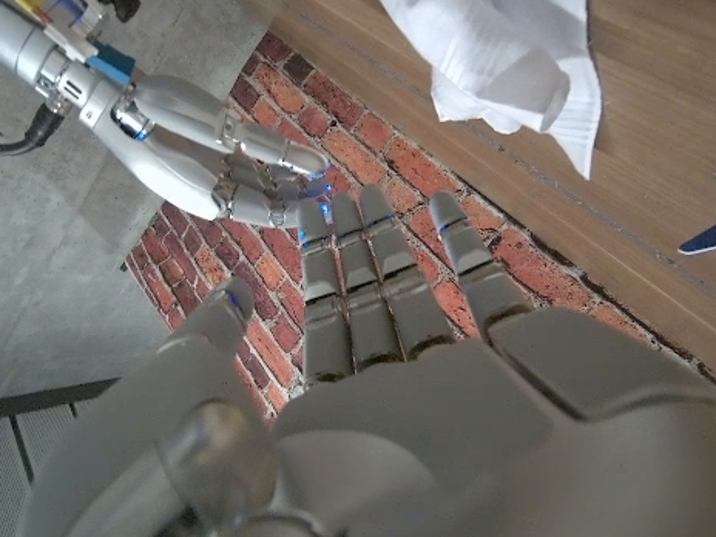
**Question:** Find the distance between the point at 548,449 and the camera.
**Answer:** I'd estimate 57 mm.

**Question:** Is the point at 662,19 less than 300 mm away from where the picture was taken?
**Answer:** yes

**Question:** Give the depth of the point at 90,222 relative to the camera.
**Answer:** The point at 90,222 sits about 959 mm away.

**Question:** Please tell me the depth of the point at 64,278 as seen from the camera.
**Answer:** Its depth is about 997 mm.

